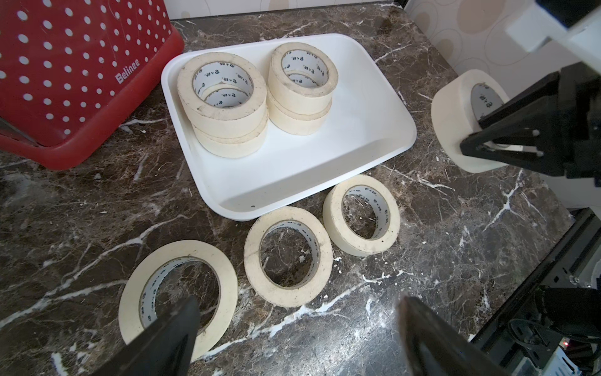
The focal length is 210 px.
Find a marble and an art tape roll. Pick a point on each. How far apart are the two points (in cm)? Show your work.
Marble: at (86, 218), depth ≈ 26.4 cm
Art tape roll: at (295, 218), depth ≈ 28.6 cm
Offset in the image plane ≈ 26.2 cm
Depth offset = 28.6 − 26.4 = 2.2 cm
Distance = √(offset in the image plane² + depth offset²) = √(26.2² + 2.2²) = 26.3 cm
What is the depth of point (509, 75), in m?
0.537
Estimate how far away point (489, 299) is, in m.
0.352
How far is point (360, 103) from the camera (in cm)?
43.2
